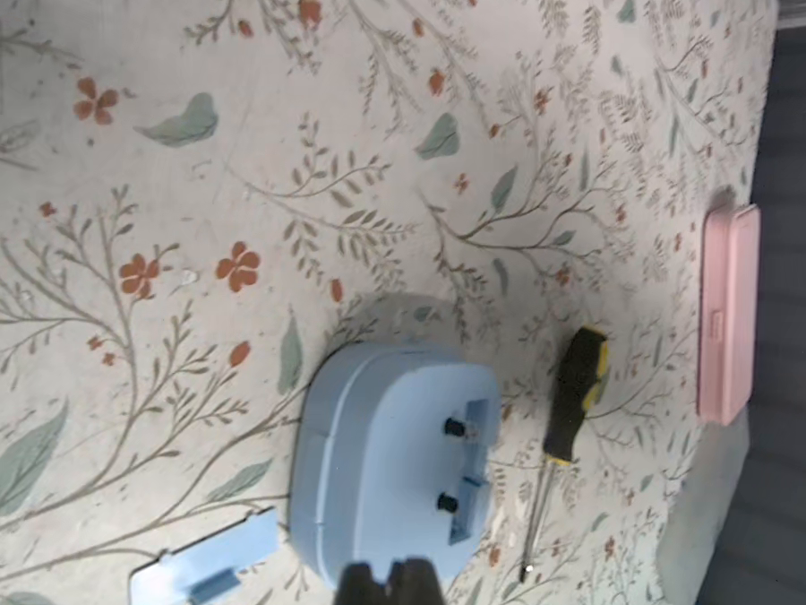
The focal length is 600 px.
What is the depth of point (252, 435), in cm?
22.1
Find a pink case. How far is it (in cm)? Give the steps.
Position in the image: (734, 222)
Opposite edges: (725, 424), (732, 207)
Size in the image = √((732 - 725)² + (424 - 207)²) = 217 px
Physical size ≈ 19.8 cm
Depth = focal length · physical size / size in the image = 600 · 19.8 / 217 = 54.7 cm
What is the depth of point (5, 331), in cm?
16.1
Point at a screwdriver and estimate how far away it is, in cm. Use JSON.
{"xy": [579, 379], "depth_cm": 37.4}
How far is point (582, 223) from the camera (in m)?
0.393
